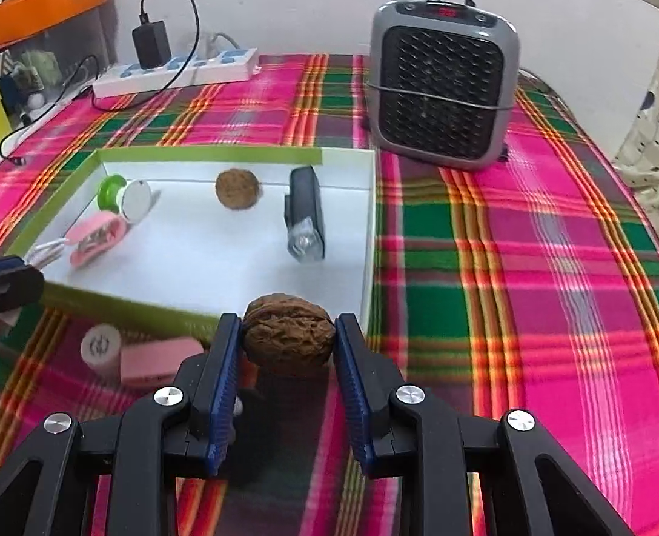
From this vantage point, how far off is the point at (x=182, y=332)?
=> 17.6 cm.
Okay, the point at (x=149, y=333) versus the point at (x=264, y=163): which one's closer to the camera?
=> It's the point at (x=149, y=333).
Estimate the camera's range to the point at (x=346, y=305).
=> 20.8 cm or so.
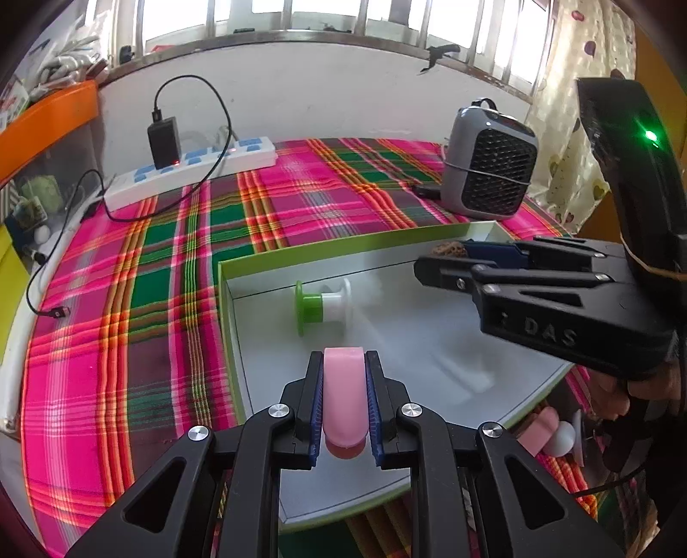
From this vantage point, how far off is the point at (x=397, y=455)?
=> 6.5 cm.
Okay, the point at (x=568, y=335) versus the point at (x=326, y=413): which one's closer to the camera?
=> It's the point at (x=568, y=335).
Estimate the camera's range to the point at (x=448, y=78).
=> 40.3 cm or so.
